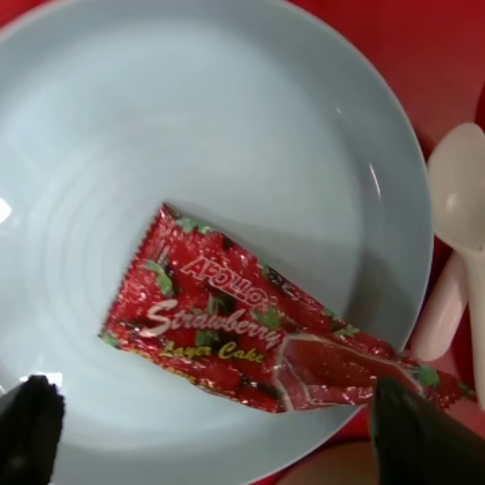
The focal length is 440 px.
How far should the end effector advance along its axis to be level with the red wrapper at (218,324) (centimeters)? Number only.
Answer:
6.4
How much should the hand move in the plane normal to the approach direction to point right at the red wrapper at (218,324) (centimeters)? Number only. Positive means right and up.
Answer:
[0.2, -2.7]
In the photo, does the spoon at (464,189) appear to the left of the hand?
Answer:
nope
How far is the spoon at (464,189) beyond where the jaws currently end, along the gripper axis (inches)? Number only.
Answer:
3.6
